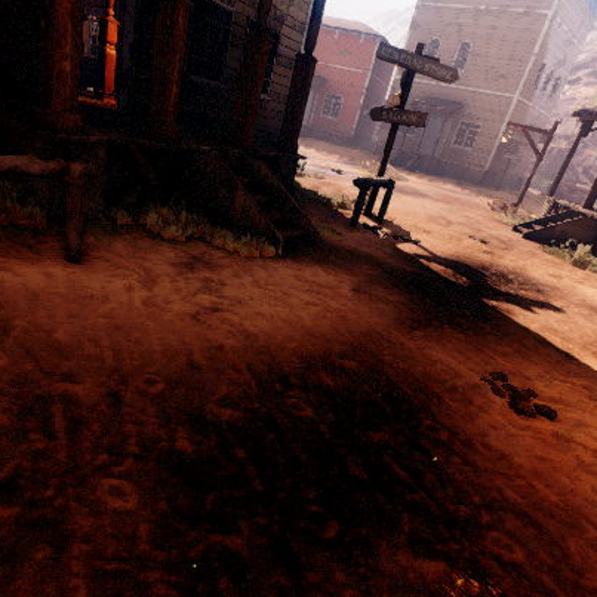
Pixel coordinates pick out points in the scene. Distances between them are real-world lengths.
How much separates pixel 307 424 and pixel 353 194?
12212 millimetres

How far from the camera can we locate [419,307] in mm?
5967

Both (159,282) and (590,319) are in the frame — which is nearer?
(159,282)

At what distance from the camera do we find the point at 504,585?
7.20 feet

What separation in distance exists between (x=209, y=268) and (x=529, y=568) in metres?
4.05

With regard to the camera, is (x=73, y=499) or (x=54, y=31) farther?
(x=54, y=31)

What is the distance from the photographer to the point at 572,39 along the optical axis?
109 ft

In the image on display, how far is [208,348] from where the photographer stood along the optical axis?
143 inches

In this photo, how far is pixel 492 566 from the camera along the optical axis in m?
2.28

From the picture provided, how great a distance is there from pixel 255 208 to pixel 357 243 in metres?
2.33

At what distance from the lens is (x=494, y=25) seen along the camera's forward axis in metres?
30.6

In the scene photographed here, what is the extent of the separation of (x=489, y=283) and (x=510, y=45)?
89.9 ft

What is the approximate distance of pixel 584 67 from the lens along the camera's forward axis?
61.5 m

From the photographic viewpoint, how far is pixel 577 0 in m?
30.9

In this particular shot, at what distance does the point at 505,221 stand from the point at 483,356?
44.3ft

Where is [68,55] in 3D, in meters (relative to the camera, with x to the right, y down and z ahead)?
(-2.44, -2.52, 5.15)

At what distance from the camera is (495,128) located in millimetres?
30983

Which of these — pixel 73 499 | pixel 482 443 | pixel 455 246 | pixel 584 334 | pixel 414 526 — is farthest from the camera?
pixel 455 246

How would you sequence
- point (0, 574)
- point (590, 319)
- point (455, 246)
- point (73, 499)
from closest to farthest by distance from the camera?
point (0, 574) < point (73, 499) < point (590, 319) < point (455, 246)

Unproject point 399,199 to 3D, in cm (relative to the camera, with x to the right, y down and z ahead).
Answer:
(310, -304, 1602)

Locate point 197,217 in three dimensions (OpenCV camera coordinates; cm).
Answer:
(-140, -108, 656)

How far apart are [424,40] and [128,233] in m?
32.5

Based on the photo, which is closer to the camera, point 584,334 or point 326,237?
point 584,334
